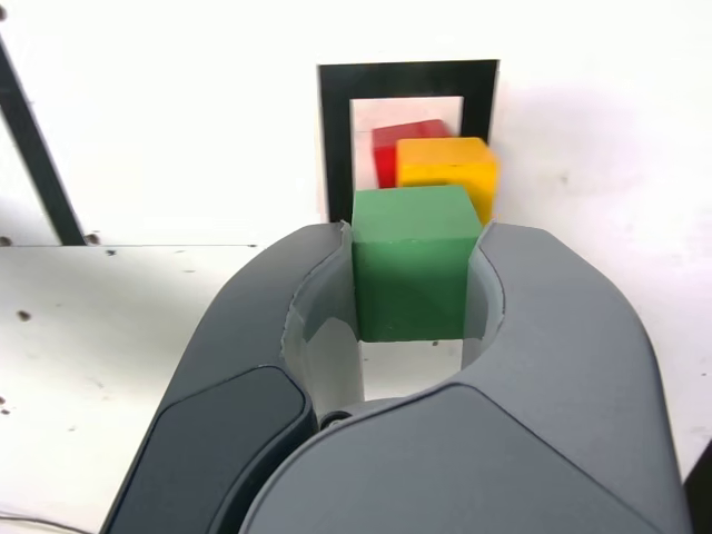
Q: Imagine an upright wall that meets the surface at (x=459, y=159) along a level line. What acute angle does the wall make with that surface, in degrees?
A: 3°
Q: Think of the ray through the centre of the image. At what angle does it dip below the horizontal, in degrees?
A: 58°
